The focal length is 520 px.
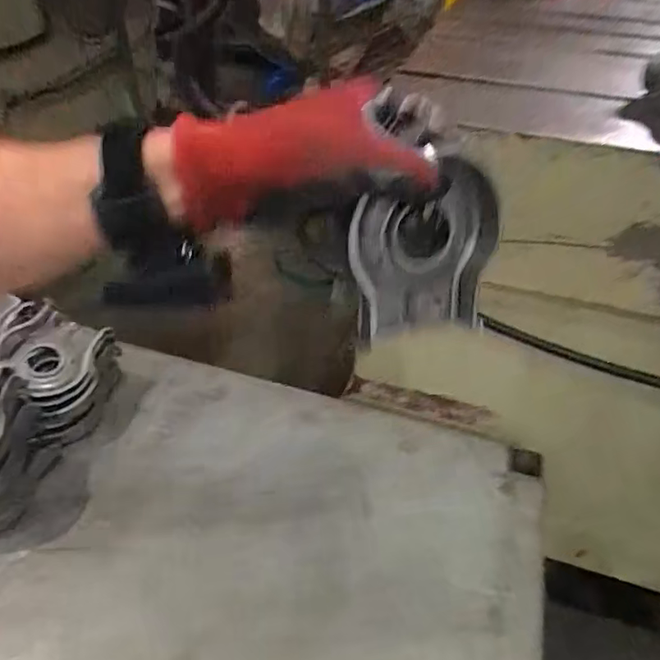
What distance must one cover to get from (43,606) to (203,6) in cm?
55.2

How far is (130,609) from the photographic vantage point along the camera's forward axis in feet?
1.63

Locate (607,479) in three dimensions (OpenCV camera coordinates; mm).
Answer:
(386, 208, 726)

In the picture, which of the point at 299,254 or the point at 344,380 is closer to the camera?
the point at 299,254

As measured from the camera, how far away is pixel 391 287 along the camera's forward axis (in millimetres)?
353

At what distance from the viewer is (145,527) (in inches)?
21.99

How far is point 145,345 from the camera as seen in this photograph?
761mm

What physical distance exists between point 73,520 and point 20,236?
40.3cm

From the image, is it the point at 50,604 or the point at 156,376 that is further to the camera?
the point at 156,376

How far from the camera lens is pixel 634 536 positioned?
0.80m

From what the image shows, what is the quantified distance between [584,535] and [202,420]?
62.3cm

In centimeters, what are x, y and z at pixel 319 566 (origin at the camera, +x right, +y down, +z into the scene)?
(-1.1, 24.3, 53.7)

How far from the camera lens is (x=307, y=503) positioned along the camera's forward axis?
0.59 metres

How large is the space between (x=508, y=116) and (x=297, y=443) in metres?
0.44

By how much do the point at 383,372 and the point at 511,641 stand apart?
0.35m

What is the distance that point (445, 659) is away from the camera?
1.530ft

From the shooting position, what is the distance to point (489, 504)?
0.59 metres

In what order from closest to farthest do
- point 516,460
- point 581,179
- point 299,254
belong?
1. point 581,179
2. point 299,254
3. point 516,460

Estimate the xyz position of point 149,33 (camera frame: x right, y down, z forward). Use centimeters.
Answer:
(-59.0, -97.2, 171.1)

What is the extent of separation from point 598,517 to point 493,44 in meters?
0.76

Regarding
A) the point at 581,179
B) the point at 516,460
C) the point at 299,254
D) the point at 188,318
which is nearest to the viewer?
the point at 581,179

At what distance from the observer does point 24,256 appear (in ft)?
0.90

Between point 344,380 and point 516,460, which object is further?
point 344,380
